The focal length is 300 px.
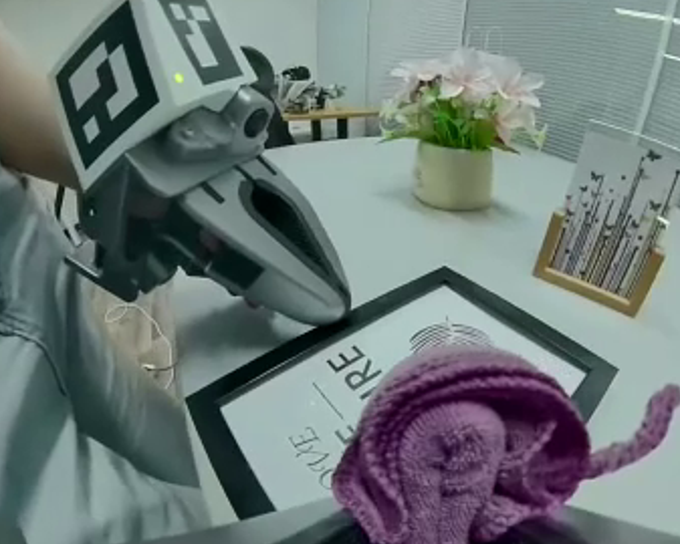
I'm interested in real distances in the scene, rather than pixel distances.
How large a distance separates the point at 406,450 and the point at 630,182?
271 millimetres

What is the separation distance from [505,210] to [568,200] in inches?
6.93

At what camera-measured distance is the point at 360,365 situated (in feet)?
0.557

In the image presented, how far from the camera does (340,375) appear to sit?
16.5cm

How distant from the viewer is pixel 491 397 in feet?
0.227

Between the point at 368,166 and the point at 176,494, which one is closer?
the point at 176,494

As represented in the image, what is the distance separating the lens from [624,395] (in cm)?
12.3

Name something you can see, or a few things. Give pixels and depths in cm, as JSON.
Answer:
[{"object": "small wooden card holder", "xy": [608, 242], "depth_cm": 19.7}]

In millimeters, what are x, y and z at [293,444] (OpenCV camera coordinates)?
(-26, 80, 134)

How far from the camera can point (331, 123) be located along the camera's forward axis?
8.621 feet

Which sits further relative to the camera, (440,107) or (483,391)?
(440,107)

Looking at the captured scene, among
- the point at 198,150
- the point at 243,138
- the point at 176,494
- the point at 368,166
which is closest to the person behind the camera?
the point at 198,150

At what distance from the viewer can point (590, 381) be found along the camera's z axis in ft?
0.419

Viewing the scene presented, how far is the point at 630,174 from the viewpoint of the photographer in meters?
0.178

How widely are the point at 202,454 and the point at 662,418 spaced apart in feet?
0.621

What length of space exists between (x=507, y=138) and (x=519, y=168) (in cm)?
40.5

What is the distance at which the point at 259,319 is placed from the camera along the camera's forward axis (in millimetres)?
228

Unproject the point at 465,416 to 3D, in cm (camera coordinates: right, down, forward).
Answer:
(3.1, 3.6, 6.7)
